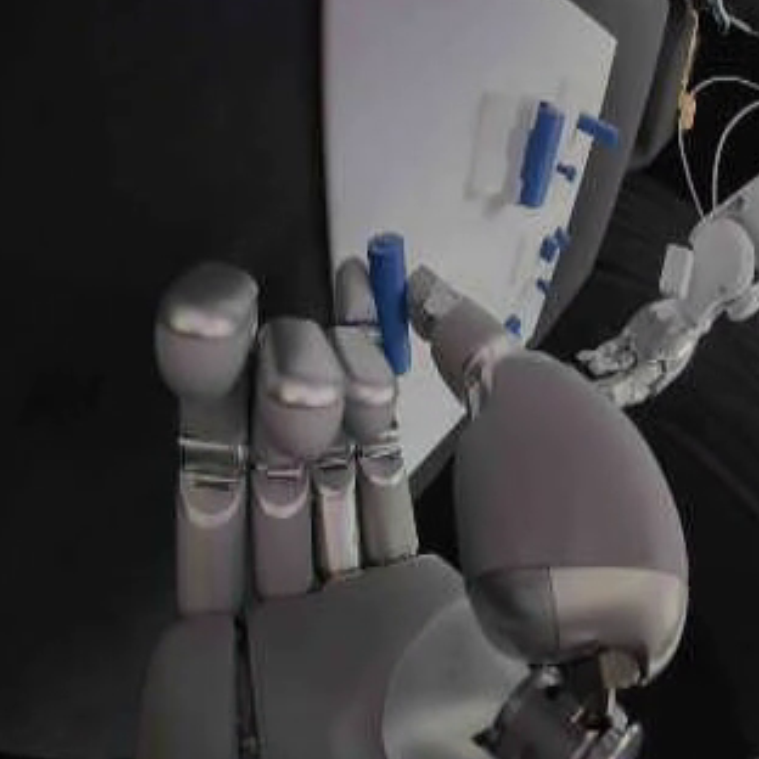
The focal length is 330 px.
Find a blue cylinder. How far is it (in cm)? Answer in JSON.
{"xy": [543, 142], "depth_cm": 19.1}
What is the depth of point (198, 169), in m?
0.089
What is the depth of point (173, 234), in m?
0.093
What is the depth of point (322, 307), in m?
0.162
